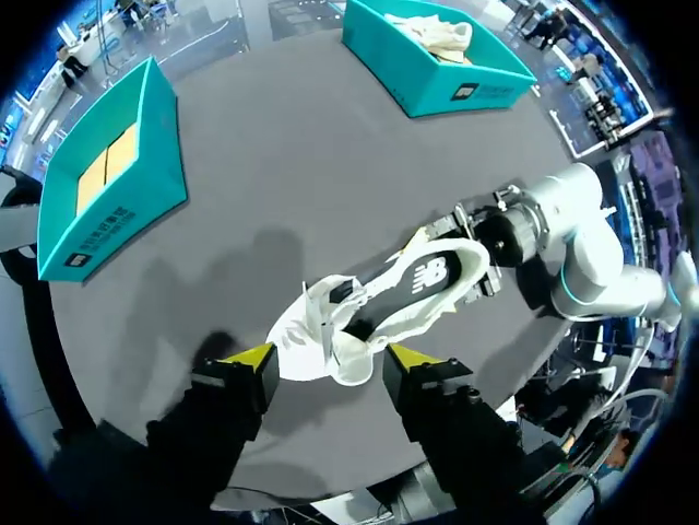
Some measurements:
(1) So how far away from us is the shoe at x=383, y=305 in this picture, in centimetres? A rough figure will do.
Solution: 29
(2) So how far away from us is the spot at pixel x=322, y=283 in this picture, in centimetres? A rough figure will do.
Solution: 30
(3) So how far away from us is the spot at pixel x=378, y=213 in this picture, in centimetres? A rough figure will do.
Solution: 33
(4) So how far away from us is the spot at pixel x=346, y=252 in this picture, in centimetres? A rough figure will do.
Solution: 32
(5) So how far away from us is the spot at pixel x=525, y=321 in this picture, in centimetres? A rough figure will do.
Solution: 35
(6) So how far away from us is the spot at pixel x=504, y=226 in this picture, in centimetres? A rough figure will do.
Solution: 21
